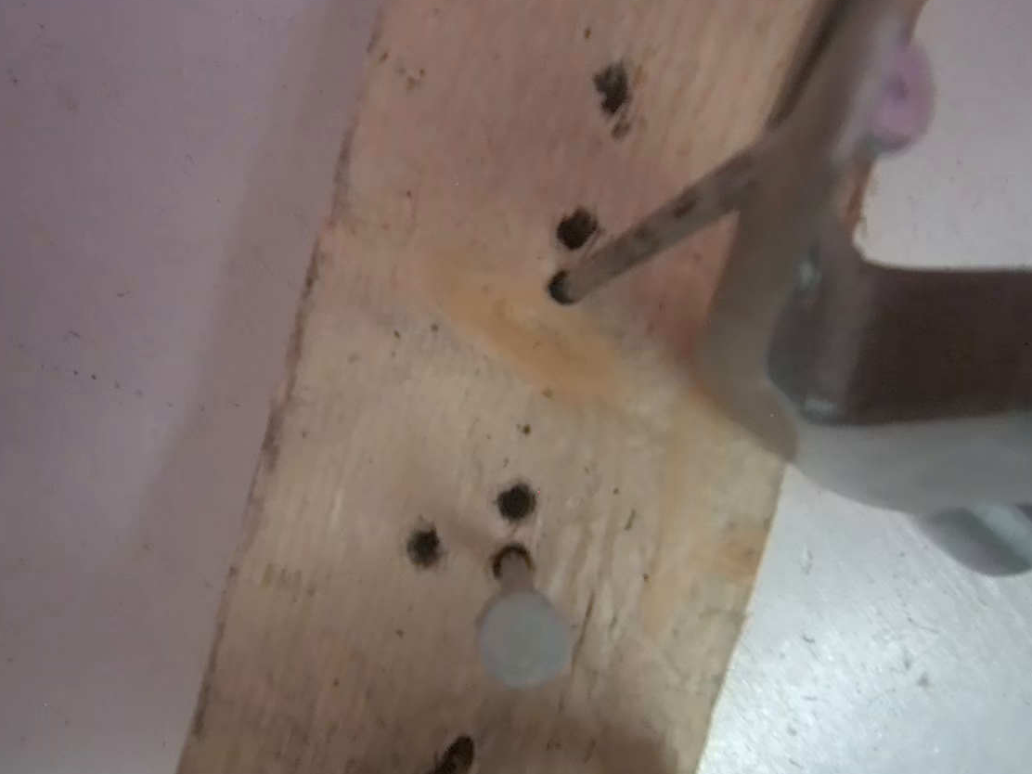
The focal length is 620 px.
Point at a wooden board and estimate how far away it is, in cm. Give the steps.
Pixel: (457, 389)
Opposite edges: (290, 356), (778, 486)
Size in the image = sqrt((778 - 290)^2 + (486 - 356)^2) = 505 px
Real size: about 7.8 cm
Distance = focal length * real size / size in the image = 620 * 7.8 / 505 = 9.6 cm
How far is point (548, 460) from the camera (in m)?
0.097
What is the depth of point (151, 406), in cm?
13.4
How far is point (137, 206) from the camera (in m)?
0.132
